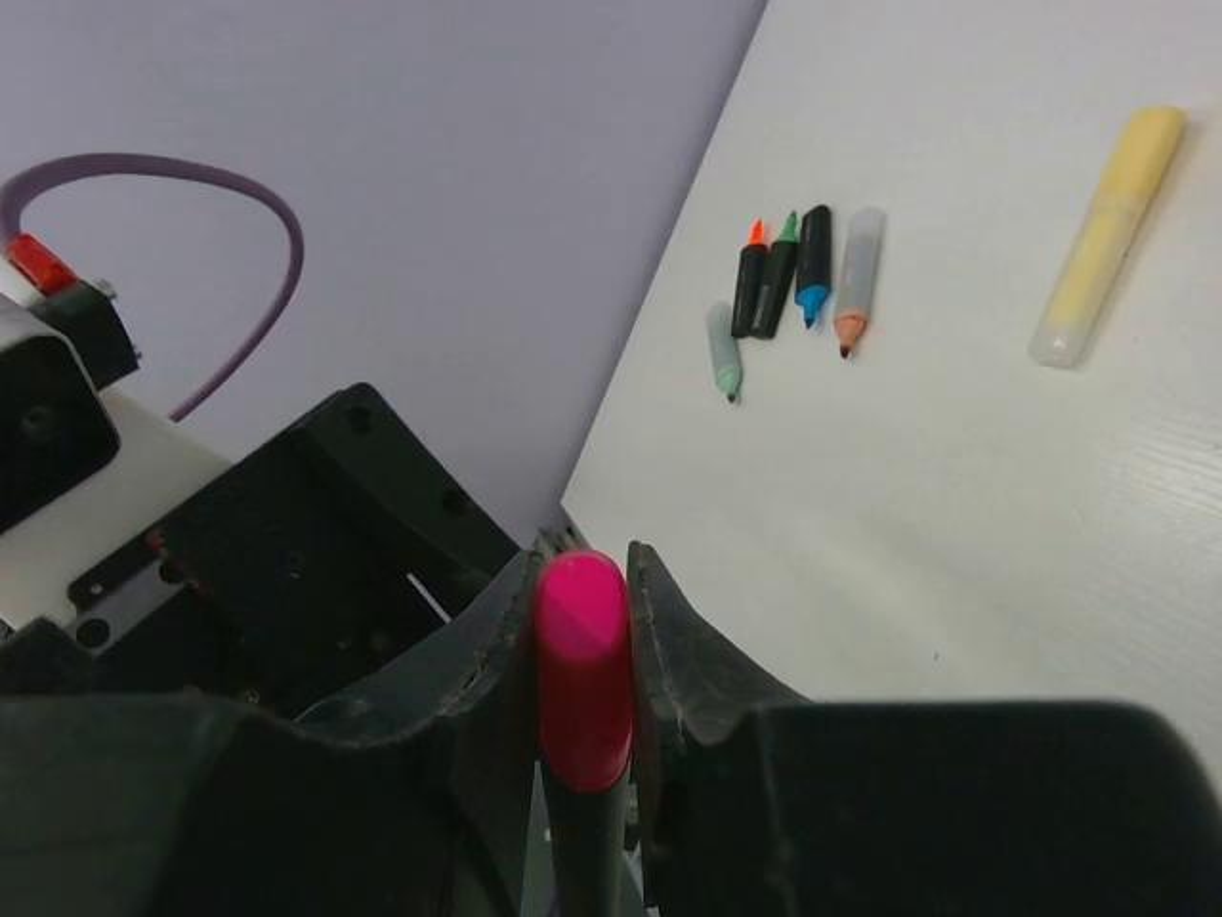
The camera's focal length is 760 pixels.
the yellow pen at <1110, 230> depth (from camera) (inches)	13
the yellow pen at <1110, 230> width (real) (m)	0.02
